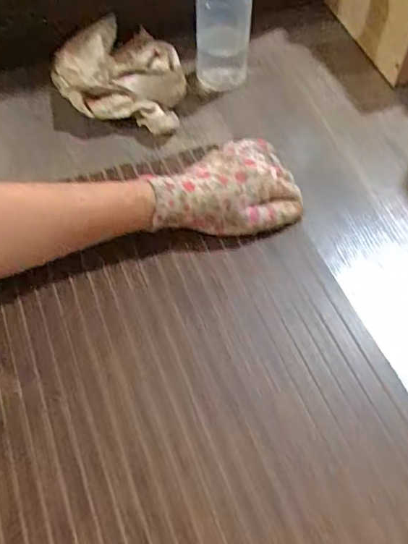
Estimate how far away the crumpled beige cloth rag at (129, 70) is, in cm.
67.4
